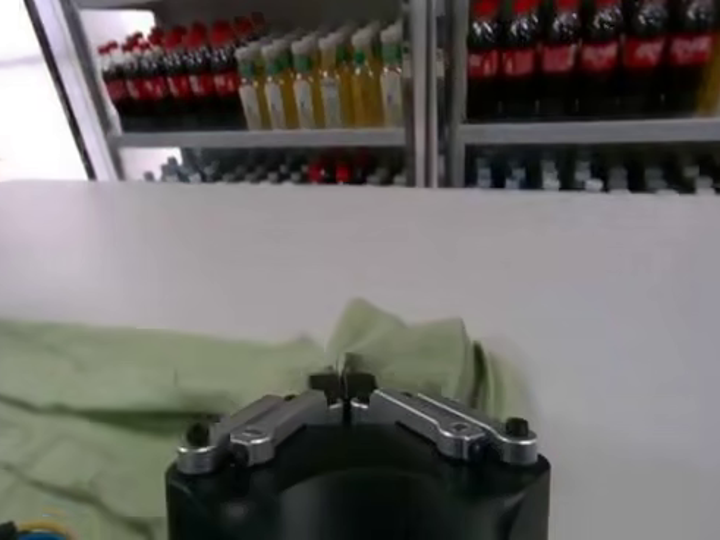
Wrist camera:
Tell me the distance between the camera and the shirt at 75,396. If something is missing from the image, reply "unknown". 321 mm
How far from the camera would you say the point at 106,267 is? 511 mm
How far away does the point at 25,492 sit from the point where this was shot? 271 mm
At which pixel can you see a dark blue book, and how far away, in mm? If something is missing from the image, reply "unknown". unknown
